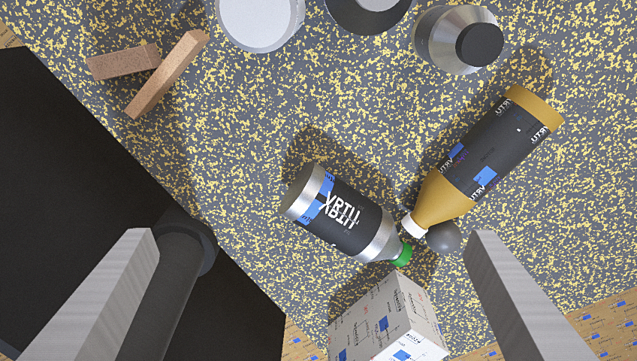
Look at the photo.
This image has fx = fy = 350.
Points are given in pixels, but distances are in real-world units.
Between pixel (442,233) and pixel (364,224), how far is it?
~10 centimetres

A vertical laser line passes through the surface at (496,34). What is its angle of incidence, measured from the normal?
~0°

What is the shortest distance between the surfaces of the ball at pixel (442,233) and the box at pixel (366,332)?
~6 centimetres

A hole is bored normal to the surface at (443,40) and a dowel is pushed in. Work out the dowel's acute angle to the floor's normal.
~58°

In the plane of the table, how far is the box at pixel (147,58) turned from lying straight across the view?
~12°

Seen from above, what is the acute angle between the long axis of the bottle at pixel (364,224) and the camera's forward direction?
~55°

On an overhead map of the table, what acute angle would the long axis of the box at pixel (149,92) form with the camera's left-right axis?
~44°

